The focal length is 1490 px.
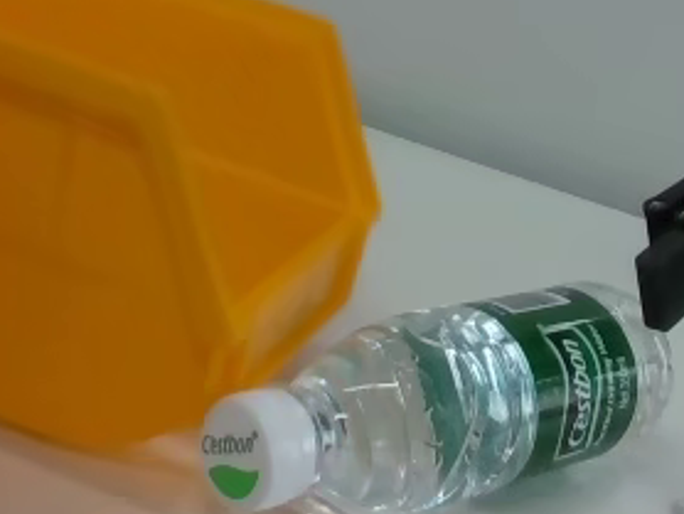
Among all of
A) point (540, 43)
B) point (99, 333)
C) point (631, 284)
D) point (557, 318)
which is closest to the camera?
point (99, 333)

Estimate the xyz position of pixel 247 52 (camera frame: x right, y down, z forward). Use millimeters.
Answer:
(-34, -73, 532)

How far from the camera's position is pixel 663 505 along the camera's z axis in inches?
20.52

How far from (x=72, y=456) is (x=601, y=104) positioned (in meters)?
0.475

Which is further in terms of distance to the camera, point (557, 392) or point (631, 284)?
point (631, 284)

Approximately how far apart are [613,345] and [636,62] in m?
0.369

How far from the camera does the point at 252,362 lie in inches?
17.92

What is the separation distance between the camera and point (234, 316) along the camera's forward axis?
0.424m

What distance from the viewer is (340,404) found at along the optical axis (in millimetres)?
436

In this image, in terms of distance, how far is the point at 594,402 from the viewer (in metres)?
0.492

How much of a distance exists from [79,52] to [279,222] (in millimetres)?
96

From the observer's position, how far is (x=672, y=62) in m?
0.831

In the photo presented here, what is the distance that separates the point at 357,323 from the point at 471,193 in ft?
0.702

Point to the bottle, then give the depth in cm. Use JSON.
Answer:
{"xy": [446, 404], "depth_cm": 45.0}

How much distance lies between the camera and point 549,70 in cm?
85.4

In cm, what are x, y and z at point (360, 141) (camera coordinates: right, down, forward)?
(0.7, -4.2, 54.0)

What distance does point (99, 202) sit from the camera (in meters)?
0.421

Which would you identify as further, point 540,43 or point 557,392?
point 540,43
